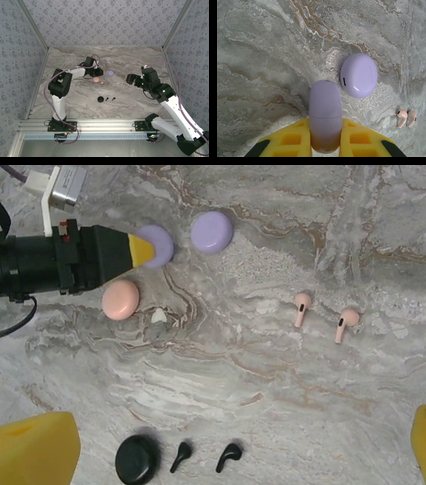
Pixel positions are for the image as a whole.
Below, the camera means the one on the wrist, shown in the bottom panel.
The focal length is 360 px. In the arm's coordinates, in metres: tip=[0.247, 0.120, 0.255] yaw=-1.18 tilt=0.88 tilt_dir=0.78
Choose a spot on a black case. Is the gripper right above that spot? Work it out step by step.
Black case: at (136, 460)
Spot straight below the gripper: (366, 421)
Error right in the image ≈ -0.222 m
Error up in the image ≈ -0.033 m
Image right, in the arm's axes = (cos(yaw), sin(yaw)) = (cos(-1.18), sin(-1.18)) = (0.381, -0.925)
Image up, in the arm's axes = (-sin(yaw), cos(yaw)) = (0.925, 0.381)
Move = error right × image right + error up × image up = -0.222 × (0.381, -0.925) + (-0.033) × (0.925, 0.381) = (-0.115, 0.193) m
Goal = tip + move = (0.247, 0.120) + (-0.115, 0.193) = (0.132, 0.313) m
Distance to move = √((-0.115)² + 0.193²) = 0.225 m
Lined up (within 0.02 m)? 0.225 ≥ 0.02, so no
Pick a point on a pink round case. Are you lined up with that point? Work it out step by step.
Pink round case: at (120, 299)
Spot straight below the gripper: (366, 421)
Error right in the image ≈ -0.255 m
Error up in the image ≈ 0.140 m
Image right, in the arm's axes = (cos(yaw), sin(yaw)) = (cos(-1.18), sin(-1.18)) = (0.381, -0.925)
Image up, in the arm's axes = (-sin(yaw), cos(yaw)) = (0.925, 0.381)
Move = error right × image right + error up × image up = -0.255 × (0.381, -0.925) + 0.140 × (0.925, 0.381) = (0.032, 0.289) m
Goal = tip + move = (0.247, 0.120) + (0.032, 0.289) = (0.279, 0.409) m
Distance to move = √(0.032² + 0.289²) = 0.291 m
Lined up (within 0.02 m)? 0.291 ≥ 0.02, so no
